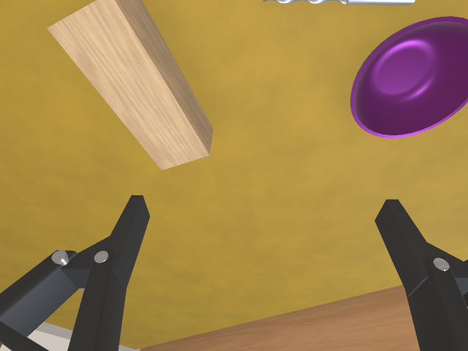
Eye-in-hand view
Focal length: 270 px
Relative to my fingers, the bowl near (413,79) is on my right.
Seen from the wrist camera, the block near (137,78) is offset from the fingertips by 3.3 inches to the left.
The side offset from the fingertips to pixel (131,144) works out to 4.9 inches to the left.
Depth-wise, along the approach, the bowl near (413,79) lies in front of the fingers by 5.6 inches.
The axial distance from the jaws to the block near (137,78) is 4.1 inches.
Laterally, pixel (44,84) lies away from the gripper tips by 7.2 inches to the left.
